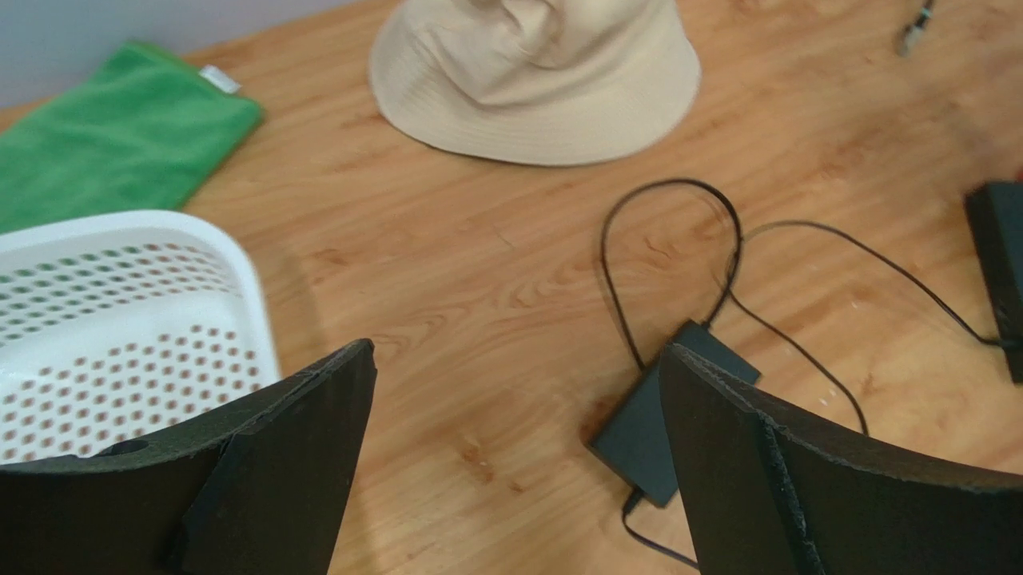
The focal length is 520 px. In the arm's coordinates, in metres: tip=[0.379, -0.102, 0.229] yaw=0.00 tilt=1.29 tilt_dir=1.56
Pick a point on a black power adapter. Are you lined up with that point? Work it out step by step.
Black power adapter: at (630, 448)
Where the gripper would land if lowered vertically: (513, 452)
Gap right in the image ~ 0.070 m
Gap up in the image ~ -0.001 m
Image right, in the arm's axes = (cos(yaw), sin(yaw)) = (cos(0.00), sin(0.00)) = (1.000, 0.000)
Image up, in the arm's axes = (-sin(yaw), cos(yaw)) = (0.000, 1.000)
Move = gap right * image right + gap up * image up = 0.070 * (1.000, 0.000) + (-0.001) * (0.000, 1.000) = (0.070, -0.001) m
New position = tip + move = (0.379, -0.102) + (0.070, -0.001) = (0.449, -0.103) m
Distance to move = sqrt(0.070**2 + (-0.001)**2) = 0.070 m
Lined up (within 0.02 m)? 0.070 >= 0.02, so no
